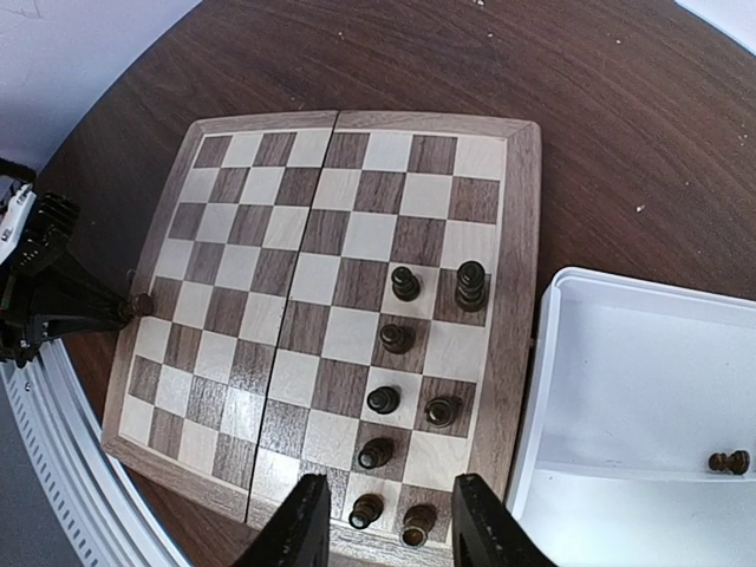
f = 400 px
**Question:** In this wrist-cam shot, should you move up or down to point straight at the board @ column 289, row 215?
**Answer:** up

**Question:** Gripper needs to go left or right to reach the white two-compartment plastic tray @ column 644, row 384?
**Answer:** right

**Question:** What's the depth to the dozen dark chessmen @ column 397, row 337 (cm)? Just the number.
**Answer:** 19.9

**Question:** Looking at the image, is the board @ column 289, row 215 situated on the gripper's left or right?
**Answer:** left

**Question:** Tell me the along-axis distance from the gripper's tips to the pawn @ column 405, row 286. Give it in cm. Just the number.
**Answer:** 12.8

**Question:** To get my fingers lined up with the pawn @ column 405, row 286, which way and how far do I move sideways (cm)?
**Answer:** right by 0.8

**Question:** State the lateral offset of the dozen dark chessmen @ column 397, row 337 with respect to the gripper tips. Give it in cm.
**Answer:** right by 0.3

